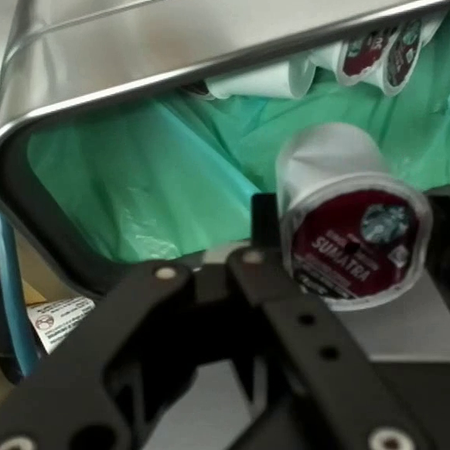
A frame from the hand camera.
<question>I need the actual distance from the coffee pod at (355, 218) to the silver bin at (203, 25), not the on-screen one. Report lengths in centimeters. Number only.</question>
<answer>8.2</answer>
<question>Who is nearer to the camera, the silver bin or the coffee pod?</question>
<answer>coffee pod</answer>
<question>Confirm or deny: the coffee pod is wider than 2 cm.</question>
<answer>yes</answer>
<question>Along its longest axis, how long is the coffee pod in centimeters? Number only.</question>
<answer>5.7</answer>
